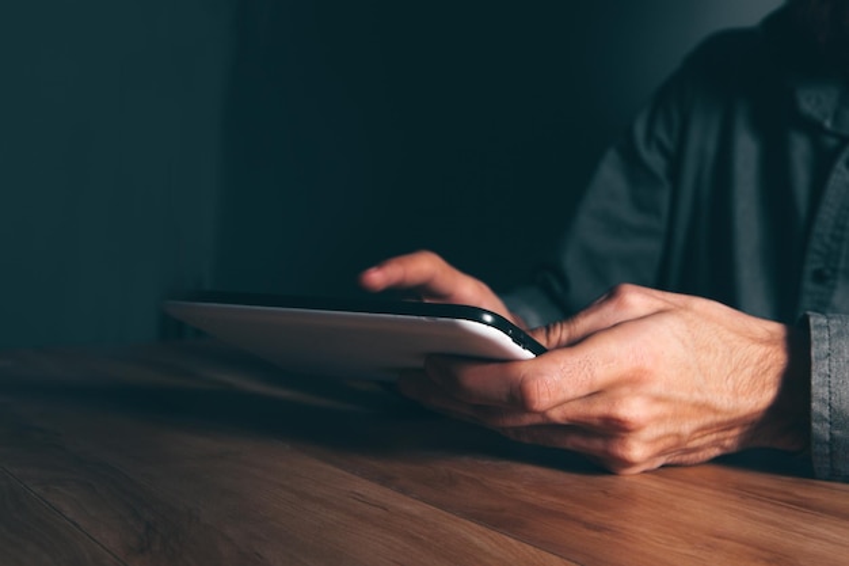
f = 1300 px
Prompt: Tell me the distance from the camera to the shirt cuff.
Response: About 69.2 cm

